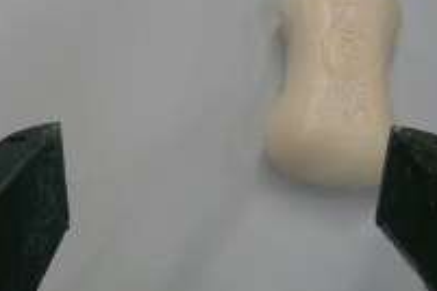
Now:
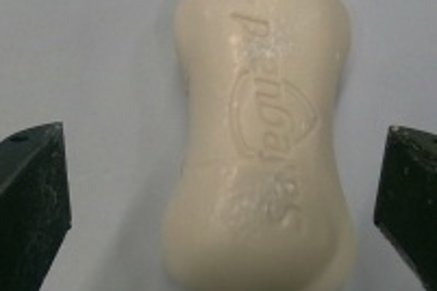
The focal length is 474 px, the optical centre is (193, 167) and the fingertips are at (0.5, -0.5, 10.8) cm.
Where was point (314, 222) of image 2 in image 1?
[375, 120]
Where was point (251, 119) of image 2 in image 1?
[336, 53]
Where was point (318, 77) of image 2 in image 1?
[380, 33]
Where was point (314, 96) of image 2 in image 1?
[377, 44]
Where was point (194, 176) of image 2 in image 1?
[294, 87]
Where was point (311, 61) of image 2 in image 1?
[378, 23]
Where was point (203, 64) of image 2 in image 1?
[303, 18]
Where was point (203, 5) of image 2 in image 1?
out of view
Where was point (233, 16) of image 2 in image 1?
out of view
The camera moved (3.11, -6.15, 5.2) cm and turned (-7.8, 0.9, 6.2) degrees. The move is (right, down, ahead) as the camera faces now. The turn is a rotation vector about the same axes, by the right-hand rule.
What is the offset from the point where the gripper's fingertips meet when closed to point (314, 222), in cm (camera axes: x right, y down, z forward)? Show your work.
In image 1: (375, 120)
Lens distortion: small
With the camera's turn undone = (375, 120) rotated by (7.8, -0.9, -6.2) degrees = (361, 35)
Disparity in y = 35 - 222 = -187 px
Pixels from centre = 35 - 167 = -132 px
Depth = (focal length · move down - pixels from centre · move ahead) / disparity = (474 · (-6.15) - (-132) · 5.2) / (-187) = (-2915.1 - (-686.4)) / (-187) = -2228.7 / (-187) = 11.9 cm
Right of the camera = (x - centre x) · depth / focal length = (314 - 193) · 11.9 / 474 = 3.0 cm
Down from the camera = (y - centre y) · depth / focal length = (222 - 167) · 11.9 / 474 = 1.4 cm
Offset = (right, down, depth) - fingertips = (3.0, 1.4, 11.9) - (0.5, -0.5, 10.8) = (2.5, 1.9, 1.1) cm
If I closed now, would that point be between the fingertips? no
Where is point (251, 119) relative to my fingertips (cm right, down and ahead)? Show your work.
In image 1: (336, 53)
Lens distortion: small
With the camera's turn undone = (336, 53) rotated by (7.8, -0.9, -6.2) degrees = (317, -33)
Disparity in y = -33 - 119 = -152 px
Pixels from centre = -33 - 167 = -200 px
Depth = (focal length · move down - pixels from centre · move ahead) / disparity = (474 · (-6.15) - (-200) · 5.2) / (-152) = (-2915.1 - (-1040)) / (-152) = -1875.1 / (-152) = 12.3 cm
Right of the camera = (x - centre x) · depth / focal length = (251 - 193) · 12.3 / 474 = 1.5 cm
Down from the camera = (y - centre y) · depth / focal length = (119 - 167) · 12.3 / 474 = -1.2 cm
Offset = (right, down, depth) - fingertips = (1.5, -1.2, 12.3) - (0.5, -0.5, 10.8) = (1.0, -0.7, 1.5) cm
If I closed now, would that point be between the fingertips? no
